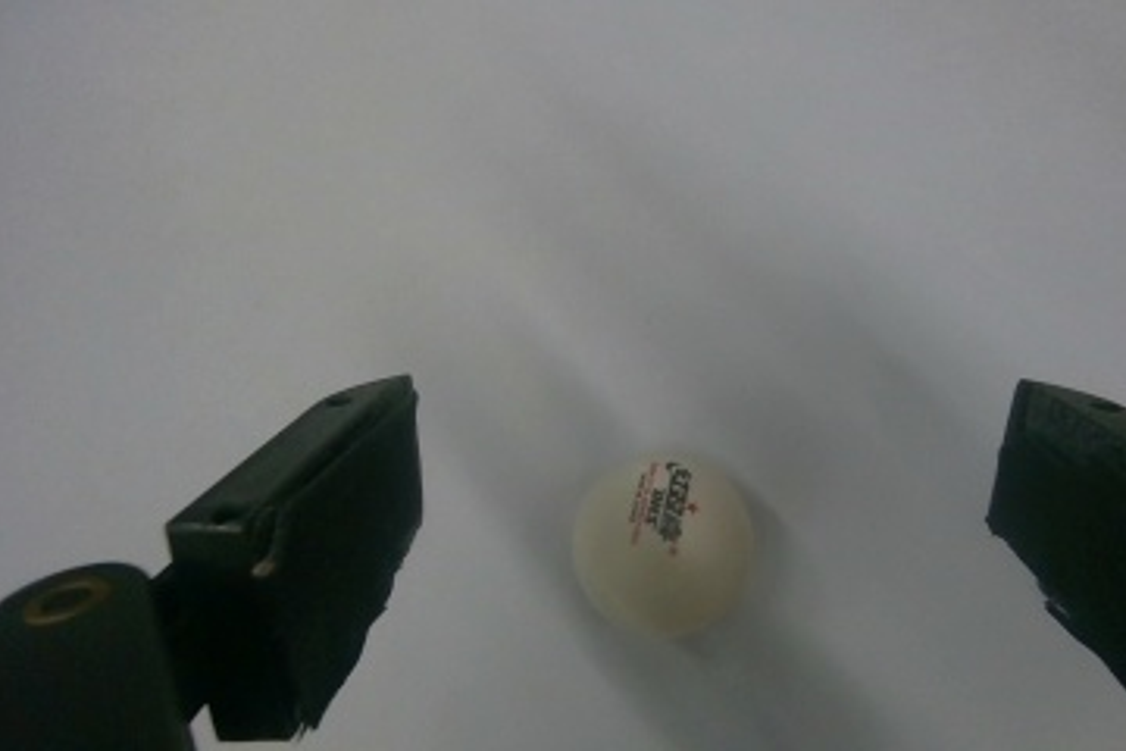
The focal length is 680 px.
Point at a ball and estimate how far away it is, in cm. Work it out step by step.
Location: (664, 527)
Edges: (663, 455), (663, 636)
Size in the image = 636 − 455 = 181 px
Real size ≈ 3.7 cm
Distance from the camera = focal length × real size / size in the image = 680 × 3.7 / 181 = 13.9 cm
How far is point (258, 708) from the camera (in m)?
0.065
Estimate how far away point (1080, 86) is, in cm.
21.4
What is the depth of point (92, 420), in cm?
17.9
